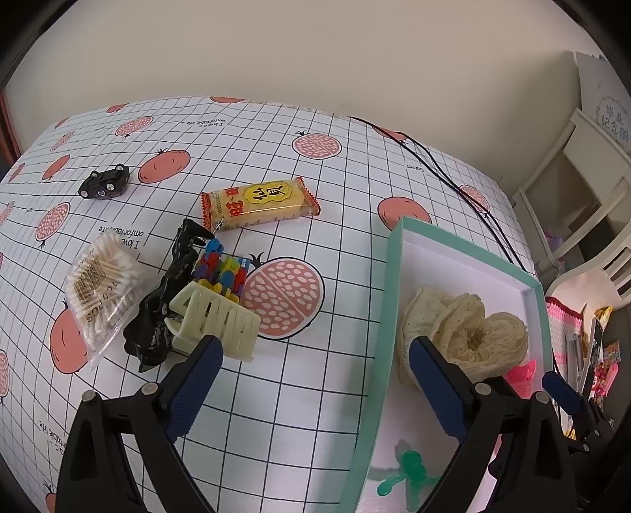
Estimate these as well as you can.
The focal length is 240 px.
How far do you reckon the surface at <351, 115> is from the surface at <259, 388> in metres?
~0.423m

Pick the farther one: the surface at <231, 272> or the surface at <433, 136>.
the surface at <433, 136>

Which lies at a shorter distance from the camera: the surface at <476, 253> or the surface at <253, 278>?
the surface at <253, 278>

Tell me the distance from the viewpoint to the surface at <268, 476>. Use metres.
~0.118m

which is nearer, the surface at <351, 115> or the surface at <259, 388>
the surface at <259, 388>

